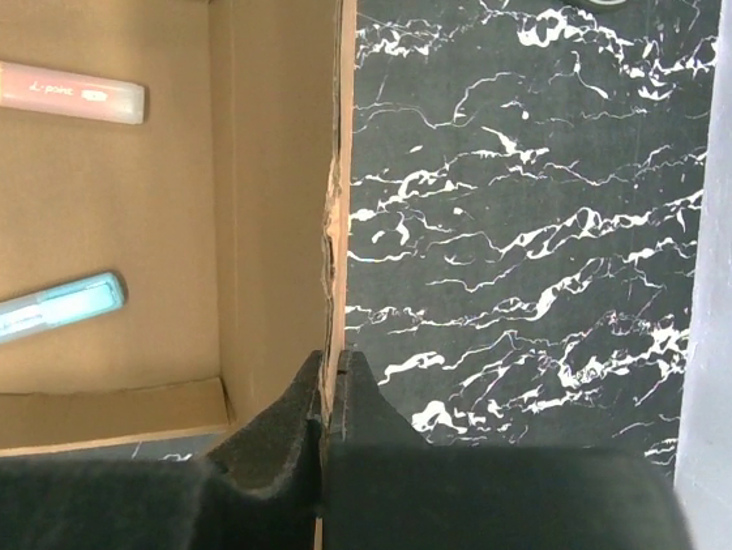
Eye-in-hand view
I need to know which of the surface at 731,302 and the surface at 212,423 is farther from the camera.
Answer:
the surface at 731,302
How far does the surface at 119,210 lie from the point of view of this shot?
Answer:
approx. 0.350 meters
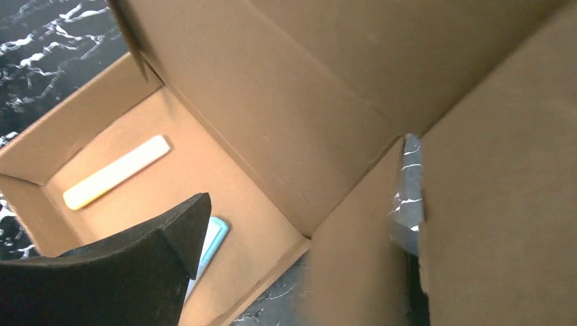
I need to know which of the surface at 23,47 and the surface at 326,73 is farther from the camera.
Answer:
the surface at 23,47
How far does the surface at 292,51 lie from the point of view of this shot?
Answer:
approx. 0.104 meters
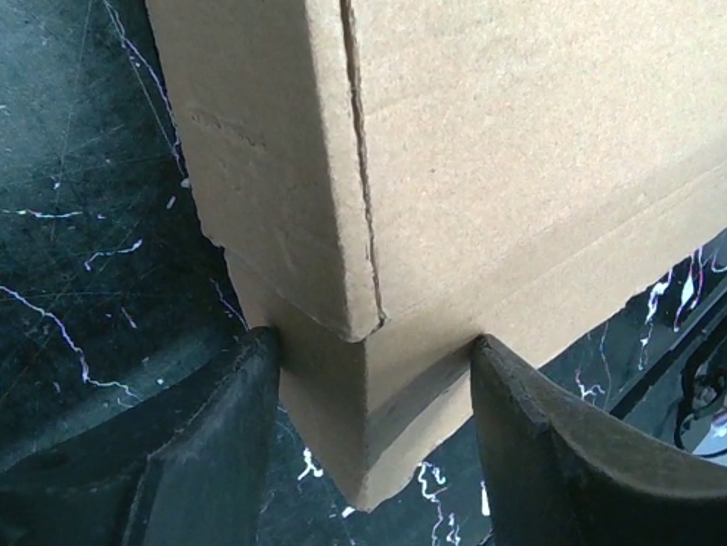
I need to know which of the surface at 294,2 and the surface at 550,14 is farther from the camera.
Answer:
the surface at 550,14
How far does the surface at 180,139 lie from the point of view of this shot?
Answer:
approx. 0.134 meters
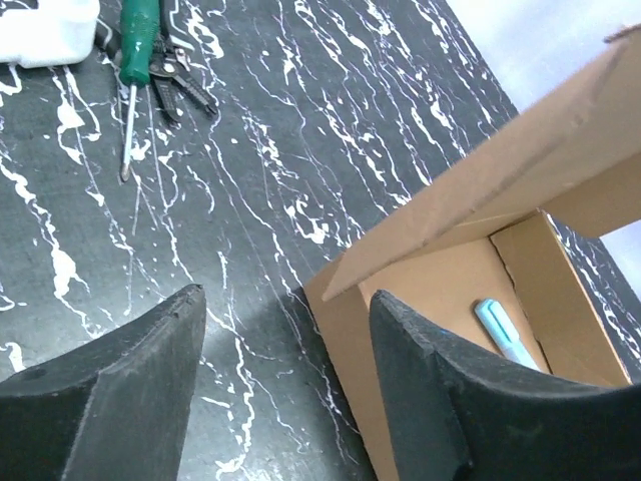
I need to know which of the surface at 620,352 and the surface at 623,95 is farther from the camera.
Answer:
the surface at 620,352
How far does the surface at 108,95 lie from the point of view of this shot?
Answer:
approx. 0.302 meters
